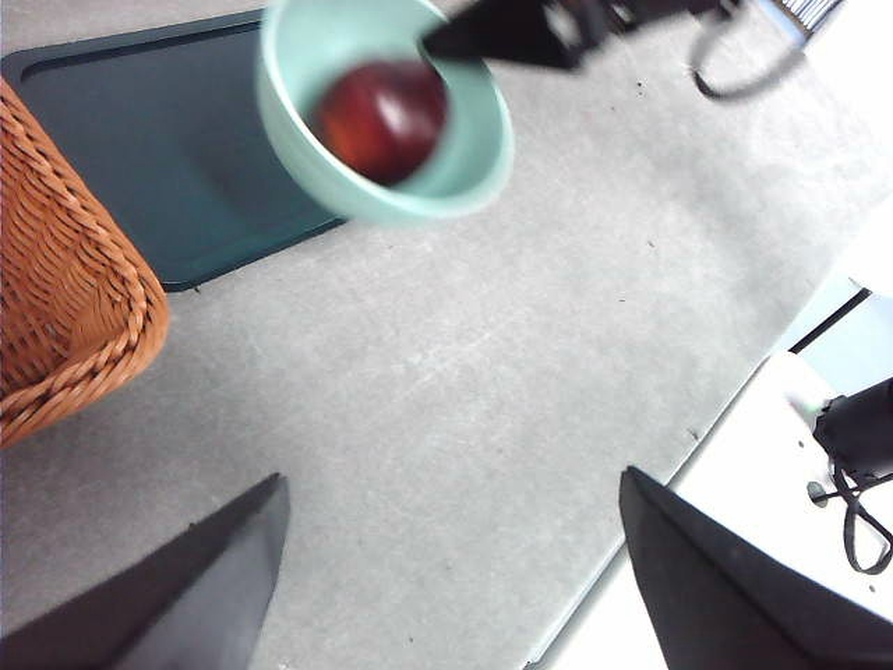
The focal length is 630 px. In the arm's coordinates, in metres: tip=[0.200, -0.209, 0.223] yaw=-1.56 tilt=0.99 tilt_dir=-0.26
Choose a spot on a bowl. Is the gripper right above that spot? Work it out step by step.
Bowl: pixel (461, 182)
Spot straight below the gripper: (290, 640)
Gap right in the image: about 0.044 m
Gap up in the image: about 0.209 m
Image right, in the arm's axes = (cos(yaw), sin(yaw)) = (cos(-1.56), sin(-1.56)) = (0.011, -1.000)
Image up, in the arm's axes = (-sin(yaw), cos(yaw)) = (1.000, 0.011)
Move = gap right * image right + gap up * image up = 0.044 * (0.011, -1.000) + 0.209 * (1.000, 0.011) = (0.209, -0.042) m
Goal = tip + move = (0.200, -0.209) + (0.209, -0.042) = (0.409, -0.251) m
Distance to move = sqrt(0.209^2 + (-0.042)^2) = 0.213 m
Lined up (within 0.02 m)? 0.213 >= 0.02, so no
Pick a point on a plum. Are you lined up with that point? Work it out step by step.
Plum: pixel (387, 113)
Spot straight below the gripper: (290, 640)
Gap right in the image: about -0.001 m
Gap up in the image: about 0.228 m
Image right, in the arm's axes = (cos(yaw), sin(yaw)) = (cos(-1.56), sin(-1.56)) = (0.011, -1.000)
Image up, in the arm's axes = (-sin(yaw), cos(yaw)) = (1.000, 0.011)
Move = gap right * image right + gap up * image up = -0.001 * (0.011, -1.000) + 0.228 * (1.000, 0.011) = (0.228, 0.004) m
Goal = tip + move = (0.200, -0.209) + (0.228, 0.004) = (0.428, -0.205) m
Distance to move = sqrt(0.228^2 + 0.004^2) = 0.228 m
Lined up (within 0.02 m)? 0.228 >= 0.02, so no
